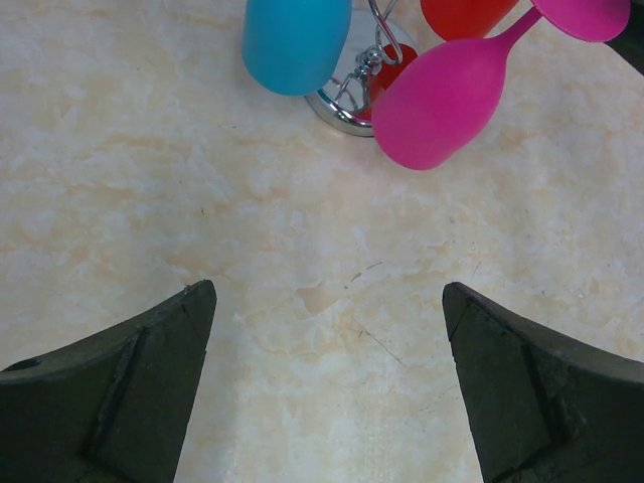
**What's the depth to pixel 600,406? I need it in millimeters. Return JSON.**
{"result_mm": 63}

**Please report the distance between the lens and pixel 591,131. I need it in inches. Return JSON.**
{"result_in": 20.5}

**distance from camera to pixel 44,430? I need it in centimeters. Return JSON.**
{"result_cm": 6.2}

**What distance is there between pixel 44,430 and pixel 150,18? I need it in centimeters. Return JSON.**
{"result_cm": 43.0}

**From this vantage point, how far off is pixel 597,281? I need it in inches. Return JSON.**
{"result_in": 18.8}

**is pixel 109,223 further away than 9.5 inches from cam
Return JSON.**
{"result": true}

